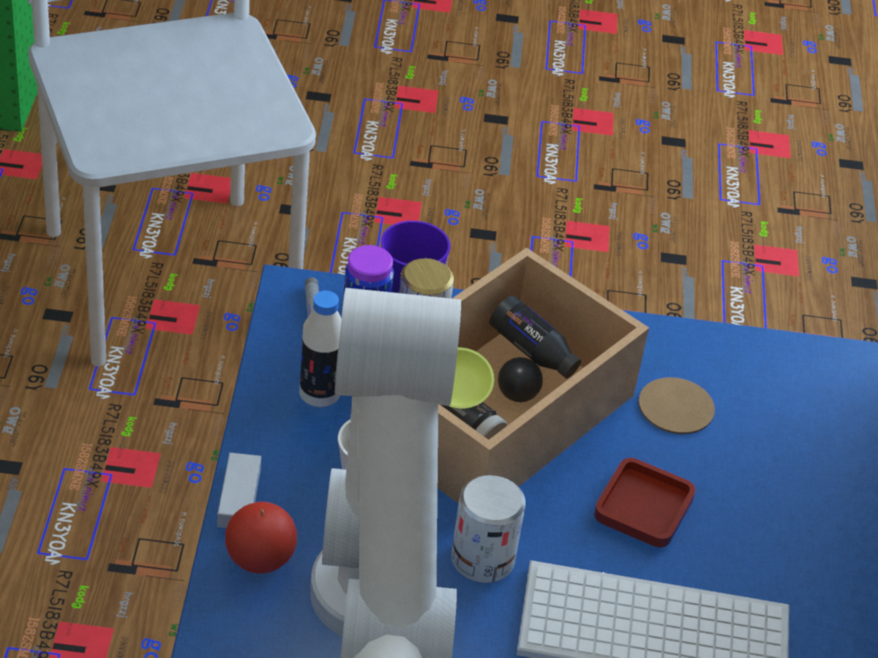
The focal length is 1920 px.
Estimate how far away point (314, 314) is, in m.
2.304
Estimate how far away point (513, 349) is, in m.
2.487
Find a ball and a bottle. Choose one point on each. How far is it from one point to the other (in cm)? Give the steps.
Ball: at (520, 379), depth ≈ 238.0 cm
Bottle: at (534, 336), depth ≈ 238.5 cm
Difference across the image ≈ 5.6 cm
Depth difference = 238.5 - 238.0 = 0.5 cm
Straight-line distance = sqrt(difference across the image^2 + depth difference^2) = sqrt(5.6^2 + 0.5^2) = 5.6 cm
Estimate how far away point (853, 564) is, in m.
2.279
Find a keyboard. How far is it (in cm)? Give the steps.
Location: (642, 619)
Opposite edges: (523, 608), (788, 645)
Size in pixels = sqrt((788 - 523)^2 + (645 - 608)^2) = 268 px
Actual size ≈ 30.1 cm
Distance from the camera = focal length * actual size / size in pixels = 1920 * 30.1 / 268 = 215.6 cm
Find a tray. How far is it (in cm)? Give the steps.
Location: (644, 502)
Opposite edges: (607, 485), (683, 518)
Size in pixels = sqrt((683 - 607)^2 + (518 - 485)^2) = 83 px
Actual size ≈ 9.9 cm
Distance from the camera = focal length * actual size / size in pixels = 1920 * 9.9 / 83 = 229.0 cm
